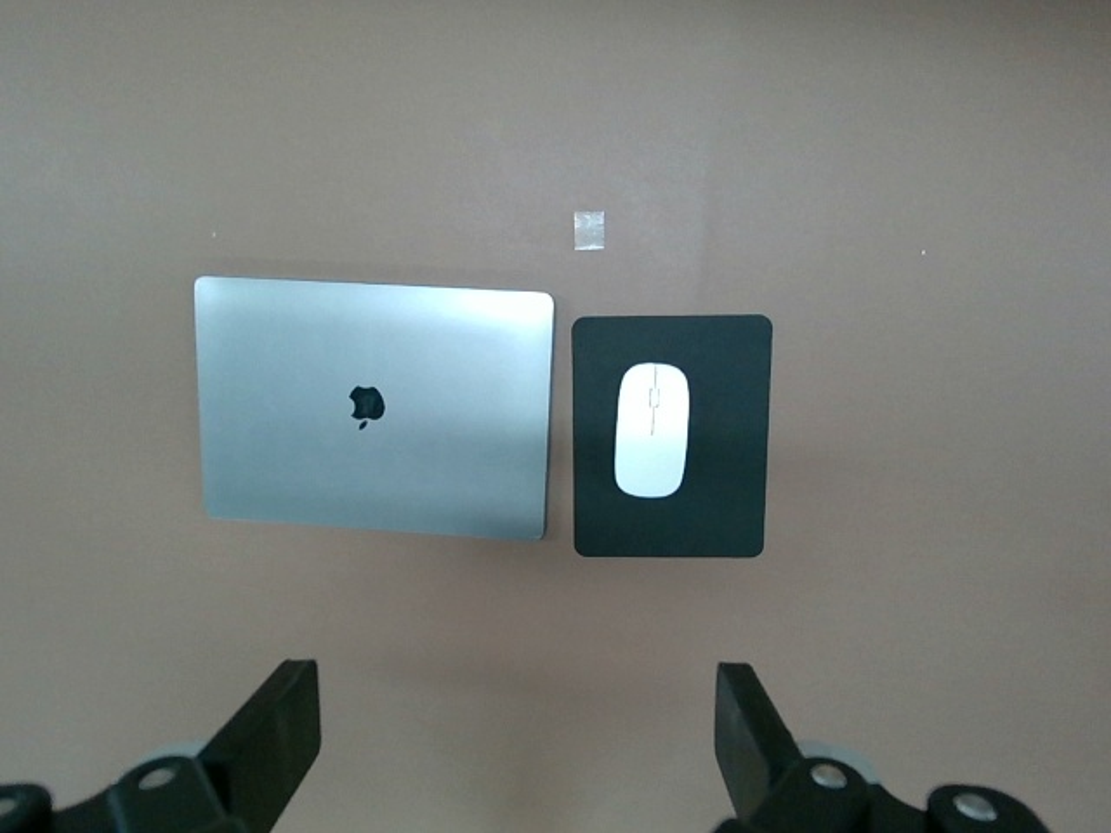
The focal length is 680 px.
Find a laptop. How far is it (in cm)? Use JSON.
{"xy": [375, 406], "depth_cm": 57.1}
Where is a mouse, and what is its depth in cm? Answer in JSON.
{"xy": [653, 398], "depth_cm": 56.3}
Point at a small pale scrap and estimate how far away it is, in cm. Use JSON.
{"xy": [587, 221], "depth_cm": 54.3}
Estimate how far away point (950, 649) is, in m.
0.585
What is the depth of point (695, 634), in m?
0.597
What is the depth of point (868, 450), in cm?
56.0
